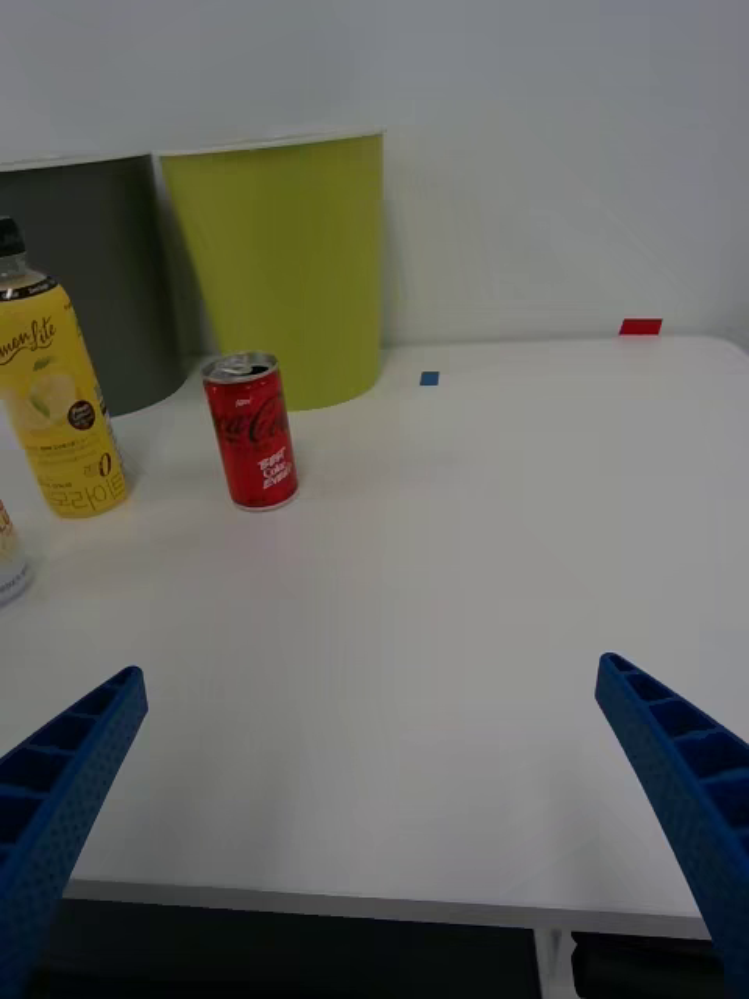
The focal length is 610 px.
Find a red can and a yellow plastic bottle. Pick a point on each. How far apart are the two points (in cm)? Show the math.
Red can: at (255, 433), depth ≈ 41.5 cm
Yellow plastic bottle: at (60, 414), depth ≈ 41.3 cm
Offset in the image plane ≈ 13.3 cm
Depth offset = 41.5 - 41.3 = 0.2 cm
Total distance = √(offset in the image plane² + depth offset²) = √(13.3² + 0.2²) = 13.3 cm
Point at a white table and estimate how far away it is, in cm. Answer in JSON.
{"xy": [470, 593], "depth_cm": 36.0}
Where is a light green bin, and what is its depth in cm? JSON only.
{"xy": [281, 267], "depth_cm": 51.5}
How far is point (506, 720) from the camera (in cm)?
28.6
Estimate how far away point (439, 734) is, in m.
0.283
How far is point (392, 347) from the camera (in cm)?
71.3
